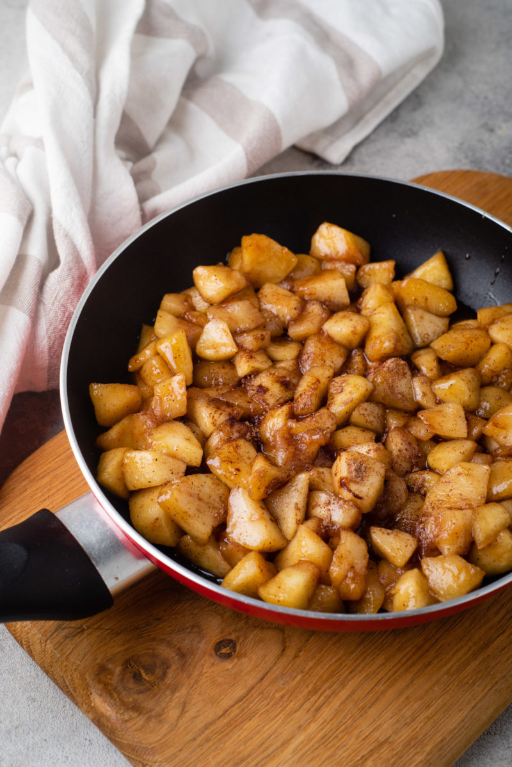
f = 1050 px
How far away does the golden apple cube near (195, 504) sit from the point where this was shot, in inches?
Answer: 18.3 in.
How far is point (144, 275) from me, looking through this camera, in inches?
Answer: 22.1 in.
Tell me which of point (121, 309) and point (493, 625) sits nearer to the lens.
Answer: Point (493, 625).
